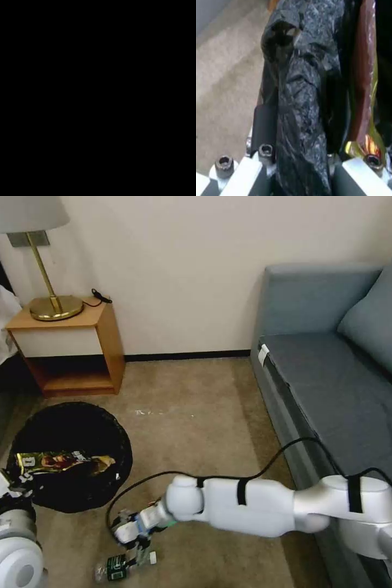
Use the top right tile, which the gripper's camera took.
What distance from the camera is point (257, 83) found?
0.68m

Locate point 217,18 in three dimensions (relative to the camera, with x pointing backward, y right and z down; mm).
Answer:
(-779, -291, -227)

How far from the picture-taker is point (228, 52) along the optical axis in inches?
27.92

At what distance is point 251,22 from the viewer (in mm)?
835

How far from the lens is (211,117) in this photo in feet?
1.83

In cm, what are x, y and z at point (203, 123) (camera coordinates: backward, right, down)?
(-54.2, -24.3, 5.1)

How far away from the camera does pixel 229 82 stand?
641mm

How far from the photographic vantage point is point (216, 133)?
0.54 meters

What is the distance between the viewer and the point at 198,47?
0.68m

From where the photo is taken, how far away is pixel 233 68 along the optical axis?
2.221 feet

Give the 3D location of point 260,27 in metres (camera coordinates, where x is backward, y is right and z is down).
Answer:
(-0.837, -0.137, -0.213)

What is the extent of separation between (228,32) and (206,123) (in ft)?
1.04

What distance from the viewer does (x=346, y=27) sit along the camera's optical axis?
0.12 meters
